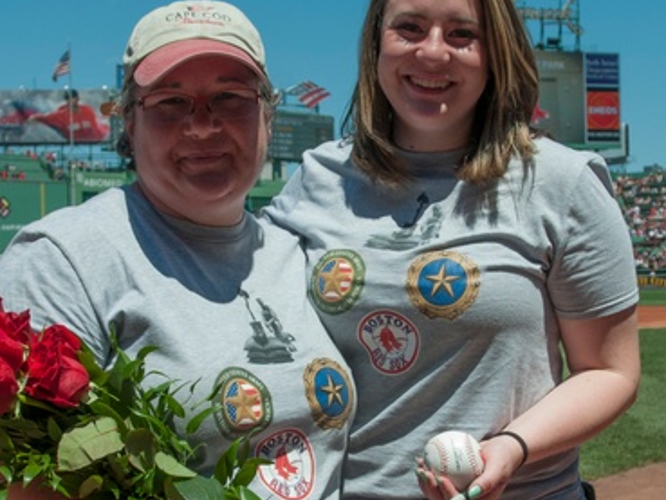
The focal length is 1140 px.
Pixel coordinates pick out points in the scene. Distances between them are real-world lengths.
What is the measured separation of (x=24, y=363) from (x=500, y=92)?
1051 millimetres

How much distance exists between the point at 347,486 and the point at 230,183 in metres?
0.56

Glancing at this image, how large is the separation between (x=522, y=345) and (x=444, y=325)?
0.51 ft

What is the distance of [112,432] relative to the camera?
1517 mm

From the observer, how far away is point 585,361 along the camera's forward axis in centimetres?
210

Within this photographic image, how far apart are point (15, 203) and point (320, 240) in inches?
1836

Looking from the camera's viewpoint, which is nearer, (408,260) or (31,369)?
(31,369)

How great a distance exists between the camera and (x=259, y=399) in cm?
175

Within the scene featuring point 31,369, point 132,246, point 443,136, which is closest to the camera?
point 31,369

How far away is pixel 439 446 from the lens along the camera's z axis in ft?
5.90

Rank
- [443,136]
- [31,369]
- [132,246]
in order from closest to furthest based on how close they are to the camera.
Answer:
1. [31,369]
2. [132,246]
3. [443,136]

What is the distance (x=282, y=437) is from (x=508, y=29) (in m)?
0.87

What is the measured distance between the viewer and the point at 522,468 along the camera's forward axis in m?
1.92

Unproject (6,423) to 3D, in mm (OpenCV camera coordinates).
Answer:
(-442, 235, 1538)

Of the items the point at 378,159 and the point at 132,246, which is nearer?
the point at 132,246

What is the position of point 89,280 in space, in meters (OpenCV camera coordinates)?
(-0.37, 0.05, 1.72)

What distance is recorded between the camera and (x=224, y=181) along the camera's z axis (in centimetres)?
185

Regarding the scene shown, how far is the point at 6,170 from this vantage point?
52967mm

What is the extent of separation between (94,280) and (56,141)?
62.7 metres

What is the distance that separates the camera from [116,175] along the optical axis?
2203 inches

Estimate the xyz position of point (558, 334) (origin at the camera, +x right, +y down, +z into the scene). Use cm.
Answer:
(42, 16, 211)

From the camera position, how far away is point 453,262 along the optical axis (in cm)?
198

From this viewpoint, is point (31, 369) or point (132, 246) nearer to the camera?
point (31, 369)
